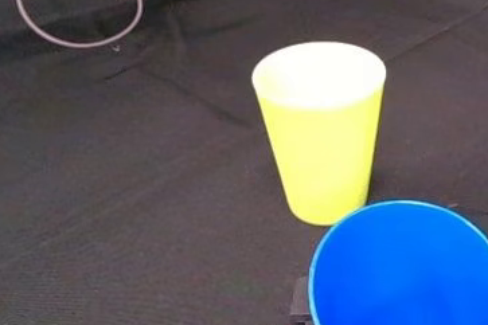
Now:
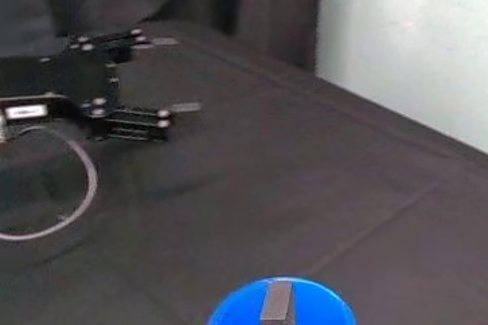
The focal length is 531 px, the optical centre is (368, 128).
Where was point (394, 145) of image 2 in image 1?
out of view
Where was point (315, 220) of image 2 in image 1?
hidden
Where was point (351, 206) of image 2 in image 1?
[386, 33]
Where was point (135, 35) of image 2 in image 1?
out of view
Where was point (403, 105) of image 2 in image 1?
out of view
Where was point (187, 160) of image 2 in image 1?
[226, 7]
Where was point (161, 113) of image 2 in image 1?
out of view
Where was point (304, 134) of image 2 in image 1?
out of view
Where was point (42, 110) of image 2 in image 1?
out of view
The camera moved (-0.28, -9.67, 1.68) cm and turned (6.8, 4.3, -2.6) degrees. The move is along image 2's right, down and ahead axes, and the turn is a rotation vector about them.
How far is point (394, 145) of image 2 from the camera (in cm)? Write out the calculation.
In image 1: out of view, so can't triangulate
Depth ≈ 56.5 cm
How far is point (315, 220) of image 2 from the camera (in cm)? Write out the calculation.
In image 1: hidden, so can't triangulate
Depth ≈ 44.5 cm
